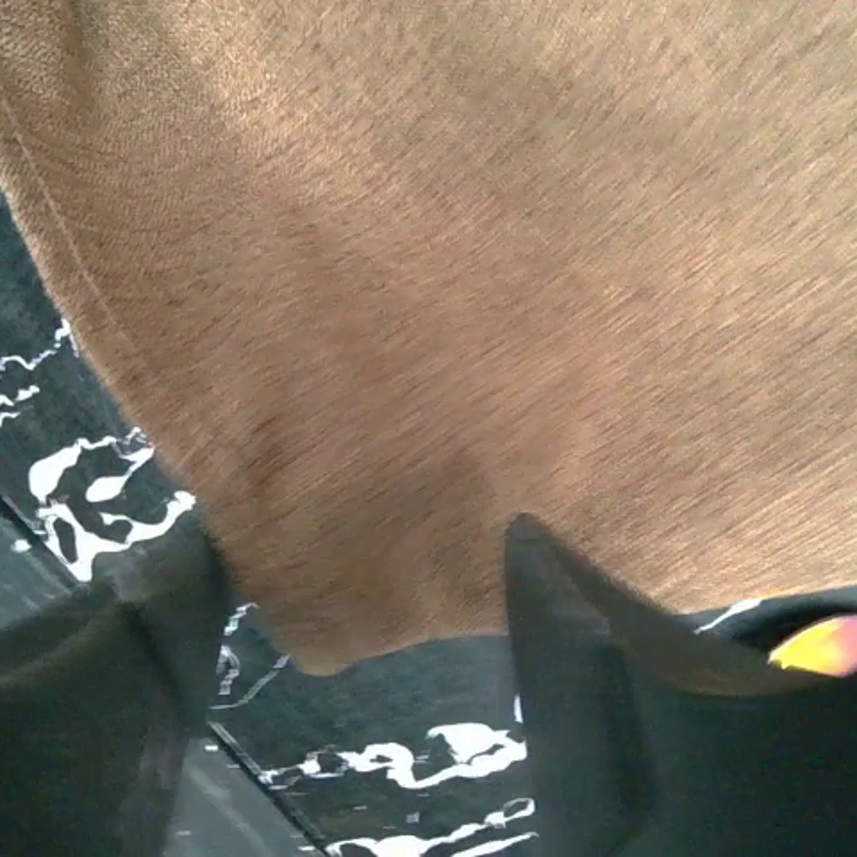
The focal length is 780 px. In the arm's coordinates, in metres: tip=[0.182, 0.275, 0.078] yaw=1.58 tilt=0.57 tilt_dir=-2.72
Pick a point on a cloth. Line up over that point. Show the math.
Cloth: at (679, 275)
Going straight down, the gripper lands at: (410, 453)
Error right in the image: about 0.057 m
Error up in the image: about 0.042 m
Image right, in the arm's axes = (cos(yaw), sin(yaw)) = (cos(1.58), sin(1.58)) = (-0.009, 1.000)
Image up, in the arm's axes = (-sin(yaw), cos(yaw)) = (-1.000, -0.009)
Move = error right * image right + error up * image up = 0.057 * (-0.009, 1.000) + 0.042 * (-1.000, -0.009) = (-0.043, 0.057) m
Target = tip + move = (0.182, 0.275) + (-0.043, 0.057) = (0.139, 0.332) m
Length of the move = sqrt((-0.043)^2 + 0.057^2) = 0.071 m
Lined up before the move (within 0.02 m)? 0.071 >= 0.02, so no
